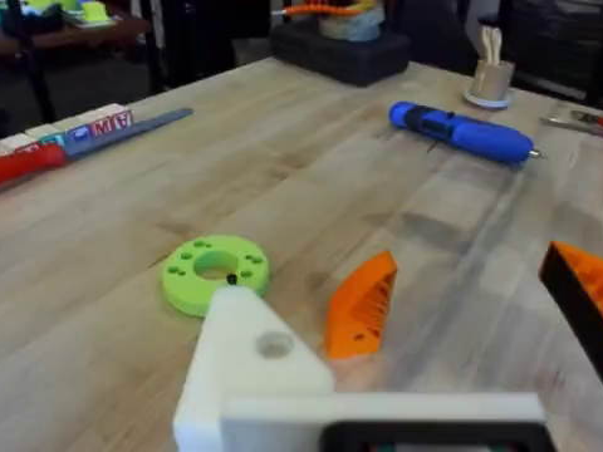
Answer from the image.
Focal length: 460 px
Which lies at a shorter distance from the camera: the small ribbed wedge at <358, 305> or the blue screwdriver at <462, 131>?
the small ribbed wedge
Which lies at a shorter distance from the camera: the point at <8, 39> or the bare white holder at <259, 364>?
the bare white holder at <259, 364>
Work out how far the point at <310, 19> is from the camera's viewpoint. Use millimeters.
909 mm
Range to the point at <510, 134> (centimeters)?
58.7 cm
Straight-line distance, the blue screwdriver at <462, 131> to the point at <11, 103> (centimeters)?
300.4 cm
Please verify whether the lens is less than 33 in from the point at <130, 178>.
yes
